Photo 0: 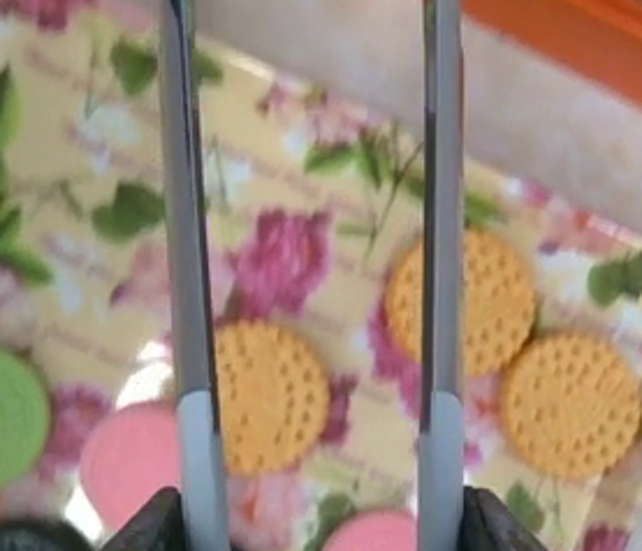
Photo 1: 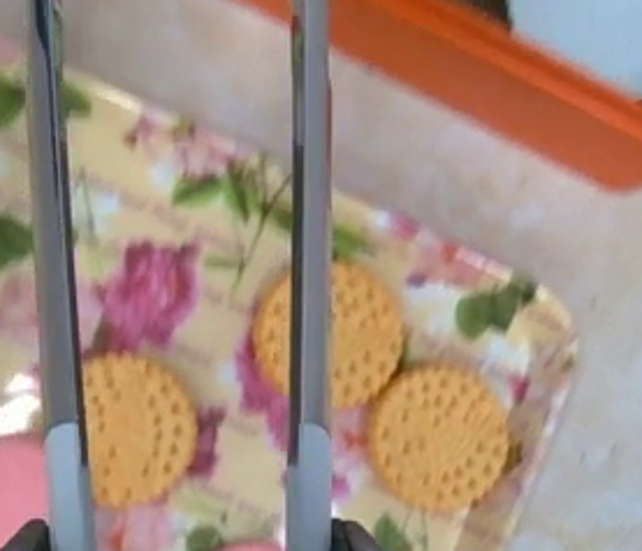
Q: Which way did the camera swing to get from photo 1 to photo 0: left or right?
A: left
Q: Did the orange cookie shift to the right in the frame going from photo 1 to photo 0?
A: yes
